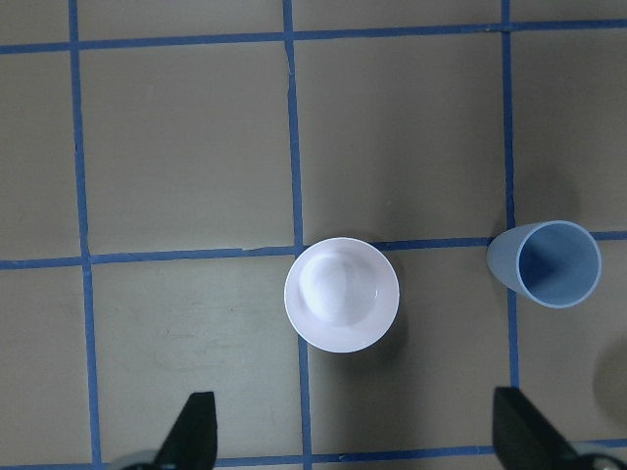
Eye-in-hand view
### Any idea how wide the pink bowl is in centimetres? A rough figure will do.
12 centimeters

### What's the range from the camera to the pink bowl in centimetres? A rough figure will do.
51 centimeters

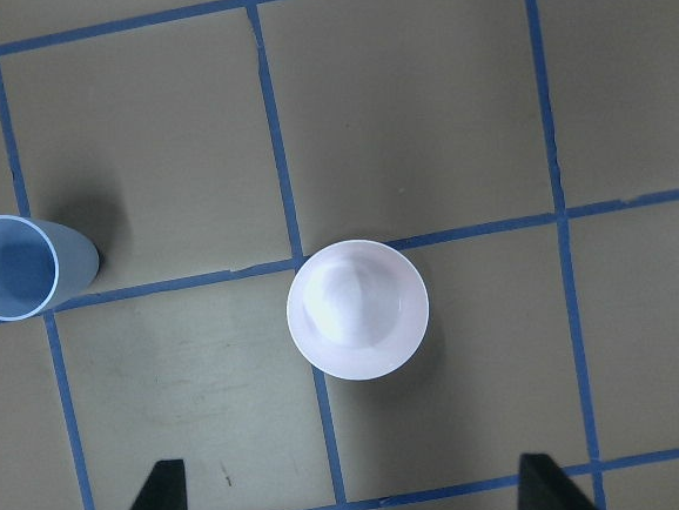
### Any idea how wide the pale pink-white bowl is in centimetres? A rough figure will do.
12 centimeters

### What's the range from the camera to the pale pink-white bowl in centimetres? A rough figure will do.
50 centimeters

